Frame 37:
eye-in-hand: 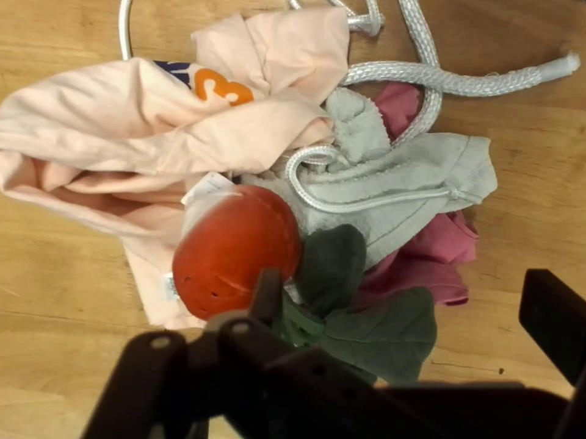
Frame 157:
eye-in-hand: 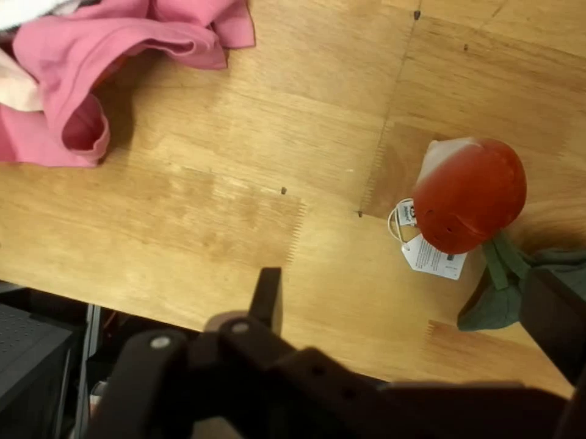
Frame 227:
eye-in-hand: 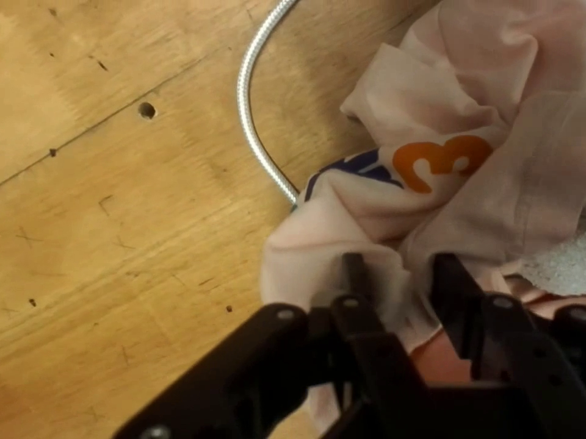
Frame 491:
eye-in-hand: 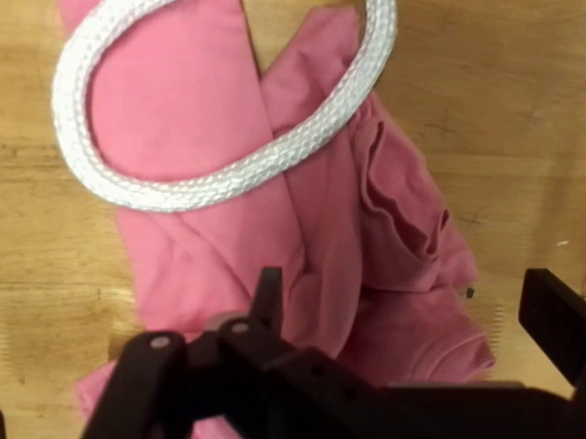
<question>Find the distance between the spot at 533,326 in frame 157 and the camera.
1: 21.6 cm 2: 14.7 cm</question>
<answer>2: 14.7 cm</answer>
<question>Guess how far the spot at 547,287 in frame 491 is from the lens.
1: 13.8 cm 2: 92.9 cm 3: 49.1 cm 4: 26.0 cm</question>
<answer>1: 13.8 cm</answer>
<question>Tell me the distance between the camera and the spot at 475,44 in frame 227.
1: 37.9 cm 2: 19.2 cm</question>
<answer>2: 19.2 cm</answer>
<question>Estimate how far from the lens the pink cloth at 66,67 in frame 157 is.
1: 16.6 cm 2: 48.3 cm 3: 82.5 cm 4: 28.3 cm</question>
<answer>4: 28.3 cm</answer>
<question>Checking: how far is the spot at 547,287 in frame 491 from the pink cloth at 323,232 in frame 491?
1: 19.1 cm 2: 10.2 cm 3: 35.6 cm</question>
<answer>2: 10.2 cm</answer>
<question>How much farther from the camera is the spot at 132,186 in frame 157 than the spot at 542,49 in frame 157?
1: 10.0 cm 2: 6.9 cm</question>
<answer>2: 6.9 cm</answer>
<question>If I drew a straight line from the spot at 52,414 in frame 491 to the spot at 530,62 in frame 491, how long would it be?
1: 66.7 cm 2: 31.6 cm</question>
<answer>2: 31.6 cm</answer>
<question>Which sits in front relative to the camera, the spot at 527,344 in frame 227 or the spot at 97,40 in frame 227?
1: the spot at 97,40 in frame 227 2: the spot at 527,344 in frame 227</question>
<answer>2: the spot at 527,344 in frame 227</answer>
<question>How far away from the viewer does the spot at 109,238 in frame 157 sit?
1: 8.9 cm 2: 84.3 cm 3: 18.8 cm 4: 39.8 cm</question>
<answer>4: 39.8 cm</answer>
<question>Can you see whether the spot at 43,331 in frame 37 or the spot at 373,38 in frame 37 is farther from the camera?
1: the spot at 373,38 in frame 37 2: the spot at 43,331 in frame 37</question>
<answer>2: the spot at 43,331 in frame 37</answer>
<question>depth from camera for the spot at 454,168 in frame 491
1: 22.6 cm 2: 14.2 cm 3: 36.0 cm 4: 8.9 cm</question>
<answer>1: 22.6 cm</answer>
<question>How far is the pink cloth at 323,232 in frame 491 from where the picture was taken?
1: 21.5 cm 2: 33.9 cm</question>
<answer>1: 21.5 cm</answer>
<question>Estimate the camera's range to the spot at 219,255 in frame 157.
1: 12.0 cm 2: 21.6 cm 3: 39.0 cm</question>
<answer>3: 39.0 cm</answer>
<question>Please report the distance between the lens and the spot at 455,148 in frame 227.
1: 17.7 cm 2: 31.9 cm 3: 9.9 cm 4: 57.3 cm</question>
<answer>1: 17.7 cm</answer>
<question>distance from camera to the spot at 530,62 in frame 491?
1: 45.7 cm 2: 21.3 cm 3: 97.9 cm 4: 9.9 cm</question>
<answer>2: 21.3 cm</answer>
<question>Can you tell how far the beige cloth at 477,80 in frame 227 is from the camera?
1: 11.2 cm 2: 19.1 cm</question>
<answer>2: 19.1 cm</answer>
